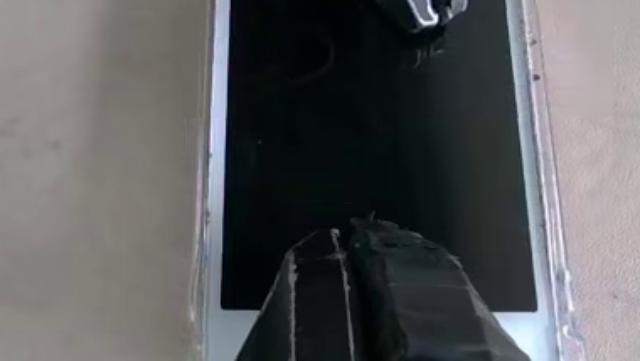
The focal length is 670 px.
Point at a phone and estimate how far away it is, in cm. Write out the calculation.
Pixel: (344, 118)
Edges: (205, 91), (543, 101)
Size in pixels = sqrt((543 - 205)^2 + (101 - 91)^2) = 338 px
Physical size ≈ 6.0 cm
Distance = focal length * physical size / size in pixels = 670 * 6.0 / 338 = 11.9 cm
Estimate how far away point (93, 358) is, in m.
0.11
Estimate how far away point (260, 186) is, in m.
0.12
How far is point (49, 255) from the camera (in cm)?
11.9
